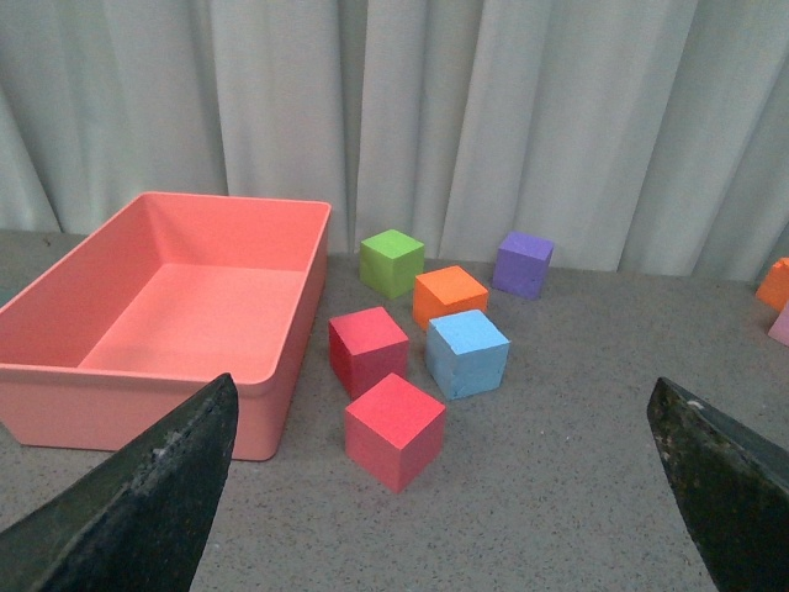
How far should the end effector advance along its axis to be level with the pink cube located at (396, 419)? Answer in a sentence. Counting only the direction the gripper points, the pink cube located at (396, 419) is ahead of the jaw tips by 211 mm.
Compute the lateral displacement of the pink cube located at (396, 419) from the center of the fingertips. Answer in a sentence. Compared with the fingertips, the pink cube located at (396, 419) sits off to the side by 8 mm left.
